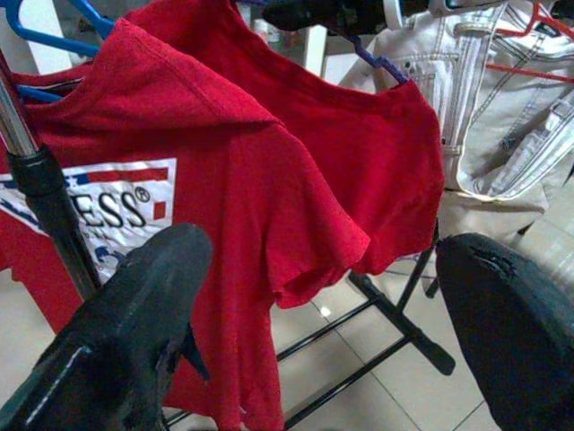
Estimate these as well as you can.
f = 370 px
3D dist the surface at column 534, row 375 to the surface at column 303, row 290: 270 mm
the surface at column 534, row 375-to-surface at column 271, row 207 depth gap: 228 mm
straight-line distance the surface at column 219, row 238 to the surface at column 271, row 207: 62 mm
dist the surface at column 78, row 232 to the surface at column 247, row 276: 159 mm
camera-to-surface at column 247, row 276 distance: 340 mm
